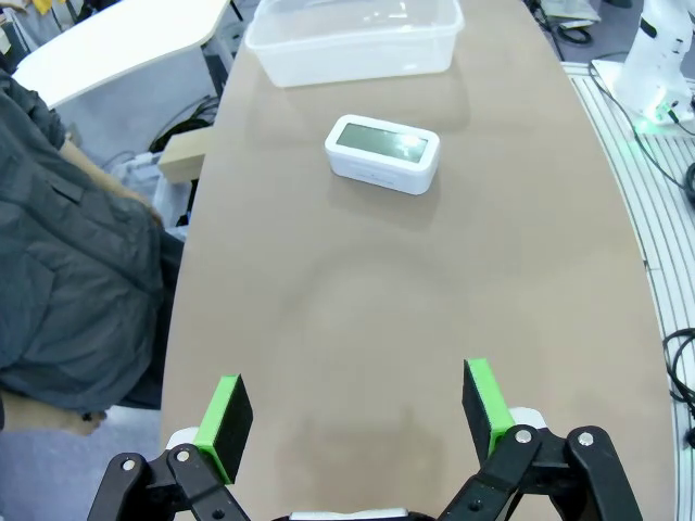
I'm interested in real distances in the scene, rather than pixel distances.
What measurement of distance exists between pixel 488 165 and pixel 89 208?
556 mm

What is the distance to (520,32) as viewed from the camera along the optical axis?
1.973 feet

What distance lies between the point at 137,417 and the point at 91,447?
306 mm

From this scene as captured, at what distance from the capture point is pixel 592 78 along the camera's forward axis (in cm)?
71.2

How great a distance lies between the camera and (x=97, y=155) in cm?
203.2

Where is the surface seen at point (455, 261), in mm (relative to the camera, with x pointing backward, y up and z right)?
(-440, 6, 120)

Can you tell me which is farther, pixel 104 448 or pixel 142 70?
pixel 142 70

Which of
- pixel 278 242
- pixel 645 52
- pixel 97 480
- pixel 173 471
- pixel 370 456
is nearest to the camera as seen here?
pixel 173 471

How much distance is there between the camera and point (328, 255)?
0.465 m

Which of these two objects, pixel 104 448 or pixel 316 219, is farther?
pixel 104 448

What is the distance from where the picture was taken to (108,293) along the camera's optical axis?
0.493 metres

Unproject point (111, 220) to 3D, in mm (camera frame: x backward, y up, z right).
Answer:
(-512, 68, -356)

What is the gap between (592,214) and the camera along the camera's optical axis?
1.436 ft

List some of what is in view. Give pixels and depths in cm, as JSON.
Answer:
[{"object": "tub", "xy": [354, 39], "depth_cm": 49.2}, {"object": "clock", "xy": [382, 153], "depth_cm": 45.8}]

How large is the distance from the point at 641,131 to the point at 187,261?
87.9 centimetres

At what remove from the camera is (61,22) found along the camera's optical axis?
2.540 meters

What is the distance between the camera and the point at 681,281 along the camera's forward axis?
0.506 meters

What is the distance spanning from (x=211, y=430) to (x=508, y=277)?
38.6 cm
